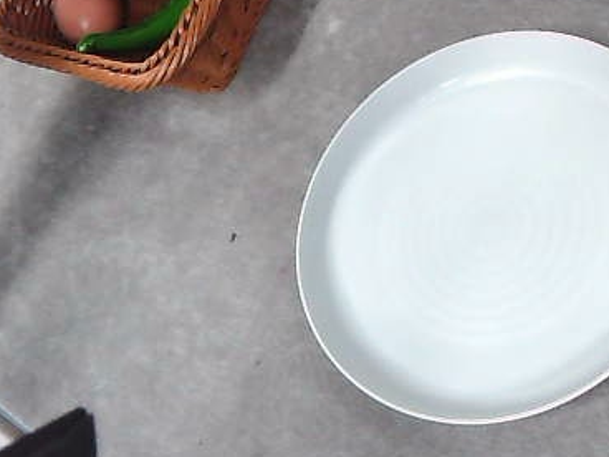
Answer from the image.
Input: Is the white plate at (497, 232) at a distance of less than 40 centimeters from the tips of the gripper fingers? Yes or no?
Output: Yes
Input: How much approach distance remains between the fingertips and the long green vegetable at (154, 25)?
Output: The long green vegetable at (154, 25) is 367 millimeters ahead.
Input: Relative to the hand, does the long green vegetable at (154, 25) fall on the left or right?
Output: The long green vegetable at (154, 25)? left.
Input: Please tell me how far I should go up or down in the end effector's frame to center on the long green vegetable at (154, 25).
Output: The up/down offset of the long green vegetable at (154, 25) from the tool axis, in the tool frame, is 35 millimeters up.
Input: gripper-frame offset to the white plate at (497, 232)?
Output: Measured from the fingertips in gripper coordinates, the white plate at (497, 232) lies 58 millimeters right, 43 millimeters down and 216 millimeters forward.
